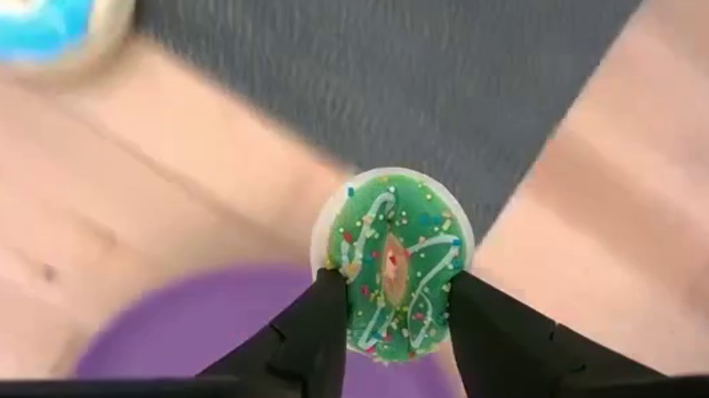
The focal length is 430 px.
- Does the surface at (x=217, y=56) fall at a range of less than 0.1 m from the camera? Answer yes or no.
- no
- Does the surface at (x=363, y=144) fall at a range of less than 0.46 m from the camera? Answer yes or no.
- yes
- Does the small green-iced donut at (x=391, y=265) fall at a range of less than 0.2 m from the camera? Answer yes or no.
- yes
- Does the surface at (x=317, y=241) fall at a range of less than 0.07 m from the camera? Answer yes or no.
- no
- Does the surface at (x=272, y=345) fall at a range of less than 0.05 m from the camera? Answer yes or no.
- no
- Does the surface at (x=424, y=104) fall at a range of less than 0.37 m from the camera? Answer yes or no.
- yes
